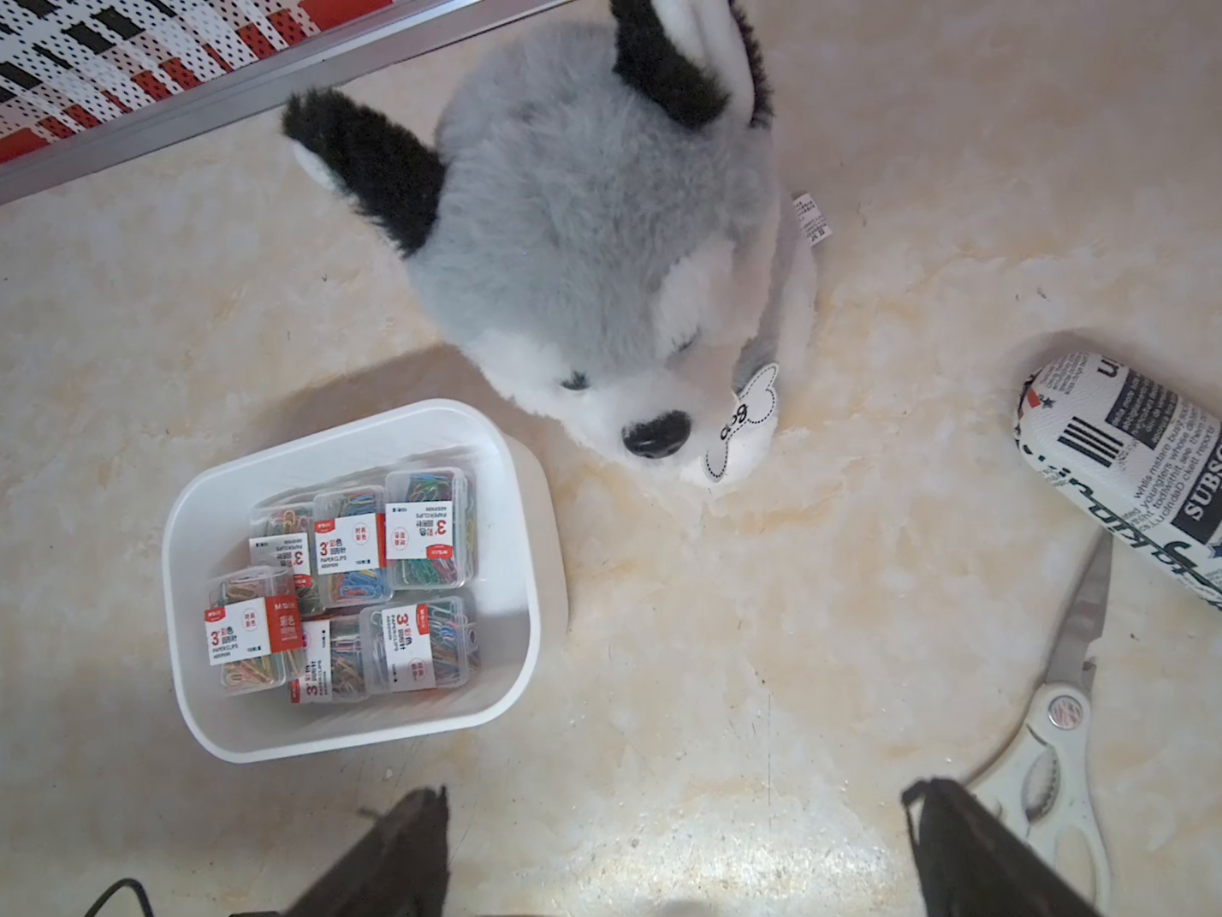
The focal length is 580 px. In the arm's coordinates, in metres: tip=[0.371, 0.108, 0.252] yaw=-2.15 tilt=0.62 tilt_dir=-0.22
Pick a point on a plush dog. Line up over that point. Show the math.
Plush dog: pixel (593, 229)
Spot straight below the gripper: (782, 650)
Offset right in the picture ≈ -0.028 m
Offset up in the picture ≈ 0.116 m
Picture right, in the arm's axes = (cos(yaw), sin(yaw)) = (cos(-2.15), sin(-2.15)) = (-0.547, -0.837)
Picture up, in the arm's axes = (-sin(yaw), cos(yaw)) = (0.837, -0.547)
Move = offset right × picture right + offset up × picture up = -0.028 × (-0.547, -0.837) + 0.116 × (0.837, -0.547) = (0.112, -0.040) m
New position = tip + move = (0.371, 0.108) + (0.112, -0.040) = (0.483, 0.068) m
Length of the move = √(0.112² + (-0.040)²) = 0.119 m
Lined up before the move (within 0.02 m)? 0.119 ≥ 0.02, so no
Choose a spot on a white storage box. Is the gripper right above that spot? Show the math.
White storage box: pixel (245, 729)
Spot straight below the gripper: (782, 650)
Offset right in the picture ≈ -0.325 m
Offset up in the picture ≈ -0.051 m
Picture right, in the arm's axes = (cos(yaw), sin(yaw)) = (cos(-2.15), sin(-2.15)) = (-0.547, -0.837)
Picture up, in the arm's axes = (-sin(yaw), cos(yaw)) = (0.837, -0.547)
Move = offset right × picture right + offset up × picture up = -0.325 × (-0.547, -0.837) + (-0.051) × (0.837, -0.547) = (0.135, 0.300) m
New position = tip + move = (0.371, 0.108) + (0.135, 0.300) = (0.506, 0.408) m
Length of the move = √(0.135² + 0.300²) = 0.329 m
Lined up (within 0.02 m)? 0.329 ≥ 0.02, so no
